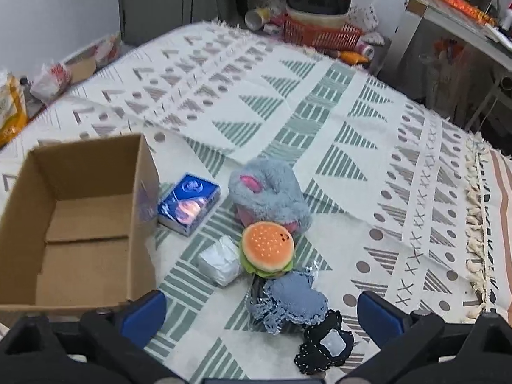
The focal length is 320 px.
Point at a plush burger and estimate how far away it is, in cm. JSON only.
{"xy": [266, 250], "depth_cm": 29.1}
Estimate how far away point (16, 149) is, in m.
0.40
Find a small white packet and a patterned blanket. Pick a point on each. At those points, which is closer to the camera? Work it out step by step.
Small white packet: pixel (219, 260), depth ≈ 31.6 cm
Patterned blanket: pixel (351, 139), depth ≈ 48.0 cm
Depths: 31.6 < 48.0
Closer: small white packet
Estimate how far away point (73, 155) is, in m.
0.32
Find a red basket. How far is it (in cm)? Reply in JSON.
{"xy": [321, 35], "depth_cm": 63.6}
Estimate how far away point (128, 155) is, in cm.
33.4
